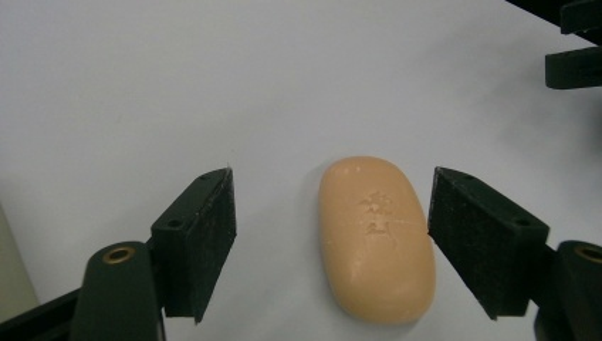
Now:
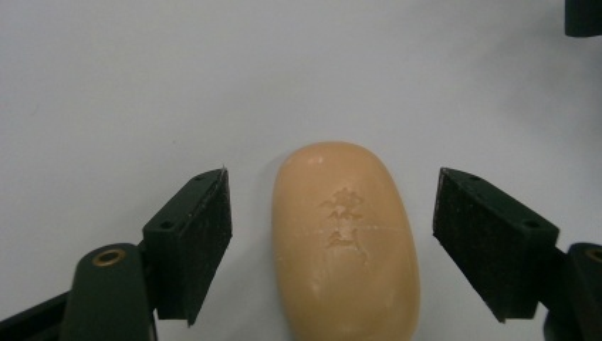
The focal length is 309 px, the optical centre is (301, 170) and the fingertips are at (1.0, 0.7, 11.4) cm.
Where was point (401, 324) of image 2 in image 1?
[422, 296]
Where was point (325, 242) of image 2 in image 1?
[365, 230]
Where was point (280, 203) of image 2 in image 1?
[327, 201]
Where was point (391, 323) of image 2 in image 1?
[415, 296]
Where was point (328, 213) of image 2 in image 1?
[366, 209]
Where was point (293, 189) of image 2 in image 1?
[337, 190]
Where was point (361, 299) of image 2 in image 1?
[393, 273]
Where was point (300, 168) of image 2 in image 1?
[341, 174]
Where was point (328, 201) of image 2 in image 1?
[366, 200]
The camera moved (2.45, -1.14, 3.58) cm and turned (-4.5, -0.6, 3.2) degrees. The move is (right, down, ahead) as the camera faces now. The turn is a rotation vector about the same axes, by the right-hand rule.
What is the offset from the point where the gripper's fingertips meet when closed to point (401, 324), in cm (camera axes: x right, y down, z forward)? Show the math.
Same point in image 1: (422, 296)
Lens distortion: small
Corrected for the turn = (422, 296) rotated by (4.5, 0.6, -3.2) degrees = (428, 262)
Disparity in y = 262 - 324 = -62 px
Pixels from centre = 262 - 170 = 92 px
Depth = (focal length * move down - pixels from centre * move ahead) / disparity = (309 * (-1.14) - 92 * 3.58) / (-62) = (-352.26 - 329.36) / (-62) = -681.62 / (-62) = 11.0 cm
Right of the camera = (x - centre x) * depth / focal length = (401 - 301) * 11.0 / 309 = 3.6 cm
Down from the camera = (y - centre y) * depth / focal length = (324 - 170) * 11.0 / 309 = 5.5 cm
From the fingertips = (right, down, depth) - fingertips = (3.6, 5.5, 11.0) - (1.0, 0.7, 11.4) = (2.6, 4.8, -0.4) cm
Would closing now pinch that exact spot? no
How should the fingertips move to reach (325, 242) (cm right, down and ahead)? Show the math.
Same point in image 1: (365, 230)
Lens distortion: small
Corrected for the turn = (365, 230) rotated by (4.5, 0.6, -3.2) degrees = (370, 202)
Disparity in x = 370 - 325 = 45 px
Pixels from centre = 370 - 301 = 69 px
Depth = (focal length * move right - pixels from centre * move ahead) / disparity = (309 * 2.45 - 69 * 3.58) / 45 = (757.05 - 247.02) / 45 = 510.03 / 45 = 11.3 cm
Right of the camera = (x - centre x) * depth / focal length = (325 - 301) * 11.3 / 309 = 0.9 cm
Down from the camera = (y - centre y) * depth / focal length = (242 - 170) * 11.3 / 309 = 2.6 cm
From the fingertips = (right, down, depth) - fingertips = (0.9, 2.6, 11.3) - (1.0, 0.7, 11.4) = (-0.1, 1.9, -0.1) cm
Would closing now pinch that exact spot? maybe
